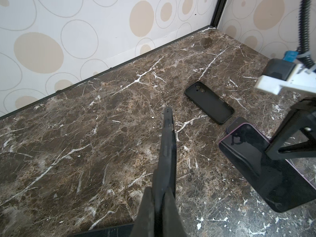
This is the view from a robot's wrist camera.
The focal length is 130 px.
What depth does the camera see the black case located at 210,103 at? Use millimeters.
410 mm or so.
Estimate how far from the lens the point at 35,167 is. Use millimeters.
Close to 304 mm.
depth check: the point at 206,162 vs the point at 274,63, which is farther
The farther one is the point at 206,162.
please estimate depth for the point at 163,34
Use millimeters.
Close to 574 mm.
